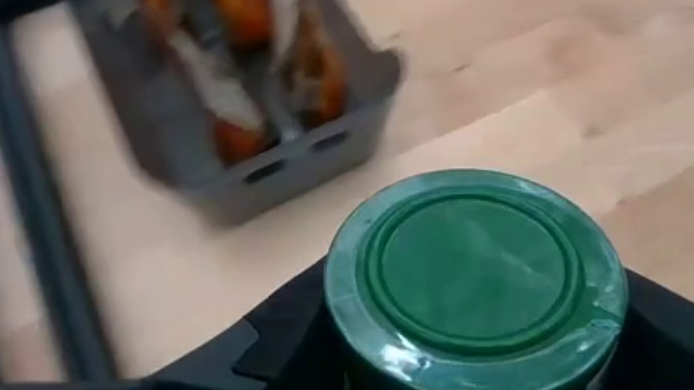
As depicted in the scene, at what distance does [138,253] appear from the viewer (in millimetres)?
313

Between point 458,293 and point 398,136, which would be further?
point 398,136

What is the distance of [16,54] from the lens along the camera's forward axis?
36.5cm

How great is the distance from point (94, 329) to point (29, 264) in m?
0.050

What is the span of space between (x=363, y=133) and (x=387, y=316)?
0.213 meters

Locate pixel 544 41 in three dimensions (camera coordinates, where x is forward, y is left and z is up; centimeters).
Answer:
(36.2, -14.2, 11.1)

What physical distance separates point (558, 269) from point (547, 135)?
28.3 cm

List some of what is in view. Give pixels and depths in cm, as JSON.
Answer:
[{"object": "green-lidded jar", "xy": [474, 313], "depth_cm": 7.4}]

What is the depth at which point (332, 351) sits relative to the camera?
0.269 ft

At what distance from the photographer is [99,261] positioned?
0.312m

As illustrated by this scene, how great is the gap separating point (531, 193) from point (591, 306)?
0.075ft

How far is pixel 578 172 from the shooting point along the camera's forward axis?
0.325m

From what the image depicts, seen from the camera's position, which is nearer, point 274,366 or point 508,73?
point 274,366

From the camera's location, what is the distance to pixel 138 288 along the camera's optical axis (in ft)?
0.999

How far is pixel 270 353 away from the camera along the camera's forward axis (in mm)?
65

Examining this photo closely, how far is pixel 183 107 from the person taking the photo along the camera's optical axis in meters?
0.344

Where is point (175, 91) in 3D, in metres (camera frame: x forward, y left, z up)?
(0.349, 0.109, 0.067)
